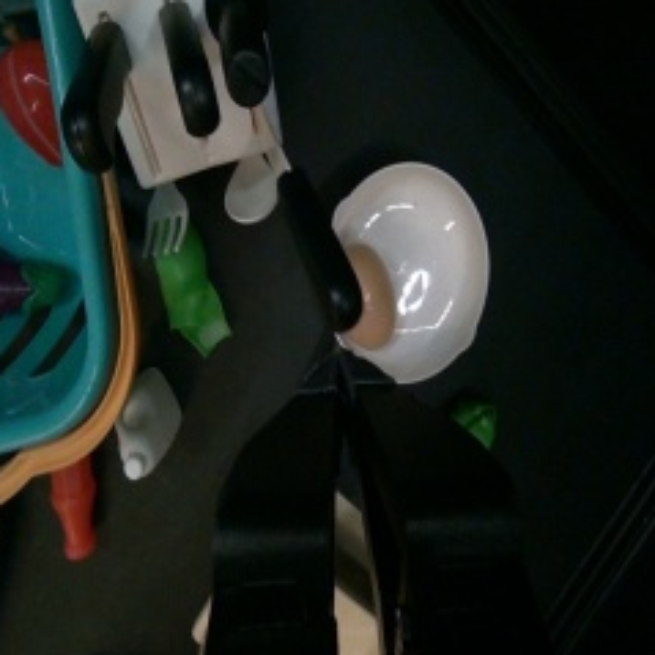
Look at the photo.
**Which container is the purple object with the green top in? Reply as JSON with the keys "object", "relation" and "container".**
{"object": "purple object with green top", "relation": "in", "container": "teal basket"}

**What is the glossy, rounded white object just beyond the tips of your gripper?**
A white bowl

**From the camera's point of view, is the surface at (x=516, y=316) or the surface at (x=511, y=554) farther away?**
the surface at (x=516, y=316)

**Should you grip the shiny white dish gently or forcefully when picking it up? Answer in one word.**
Gently

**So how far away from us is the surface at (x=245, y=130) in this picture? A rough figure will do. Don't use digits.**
nineteen centimetres

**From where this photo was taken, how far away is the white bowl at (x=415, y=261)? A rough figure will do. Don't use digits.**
thirty-one centimetres

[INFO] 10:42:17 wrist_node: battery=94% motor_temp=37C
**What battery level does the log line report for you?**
94%

